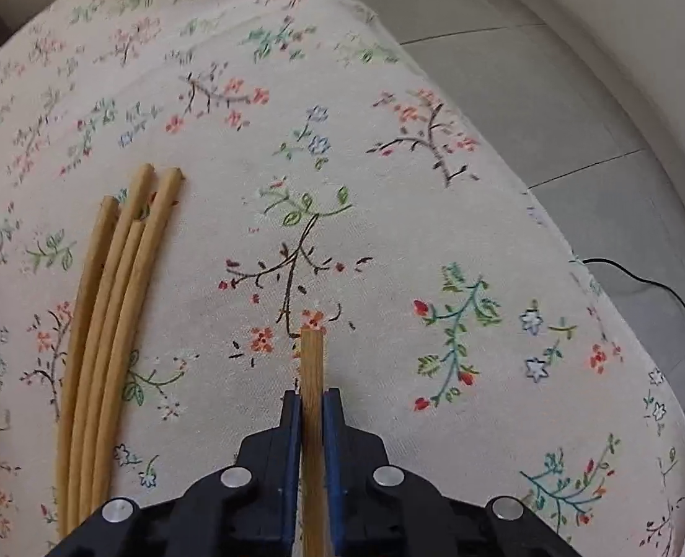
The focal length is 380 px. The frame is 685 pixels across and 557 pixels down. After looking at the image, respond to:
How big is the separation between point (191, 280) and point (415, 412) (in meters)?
0.098

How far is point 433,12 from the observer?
0.534 meters

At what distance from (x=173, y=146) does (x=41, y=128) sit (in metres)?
0.126

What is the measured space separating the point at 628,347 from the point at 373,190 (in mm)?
149

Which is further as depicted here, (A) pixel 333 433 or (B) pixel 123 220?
(B) pixel 123 220

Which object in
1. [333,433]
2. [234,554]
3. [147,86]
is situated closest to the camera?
[234,554]

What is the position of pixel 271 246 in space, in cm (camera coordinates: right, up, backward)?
(-2.7, 1.2, -14.5)

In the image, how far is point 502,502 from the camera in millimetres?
65

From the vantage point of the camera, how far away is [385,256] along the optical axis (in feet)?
0.463

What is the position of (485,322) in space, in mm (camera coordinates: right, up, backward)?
(52, -15, -132)

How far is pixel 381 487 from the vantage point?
0.234 ft

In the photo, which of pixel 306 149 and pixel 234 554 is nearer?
pixel 234 554

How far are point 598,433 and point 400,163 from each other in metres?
0.135

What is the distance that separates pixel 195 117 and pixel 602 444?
0.232 m

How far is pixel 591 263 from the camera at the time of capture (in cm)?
40.0

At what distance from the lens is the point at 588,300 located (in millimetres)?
135

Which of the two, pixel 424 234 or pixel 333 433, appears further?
pixel 424 234

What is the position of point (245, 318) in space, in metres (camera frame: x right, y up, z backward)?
(-0.036, -0.015, -0.138)

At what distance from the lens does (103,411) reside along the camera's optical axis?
0.123 m

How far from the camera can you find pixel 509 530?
58mm

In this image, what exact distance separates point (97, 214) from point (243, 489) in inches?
6.01

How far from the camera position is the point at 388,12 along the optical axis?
1.759ft

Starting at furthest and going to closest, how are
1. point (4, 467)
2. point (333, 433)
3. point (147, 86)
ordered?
point (147, 86)
point (4, 467)
point (333, 433)
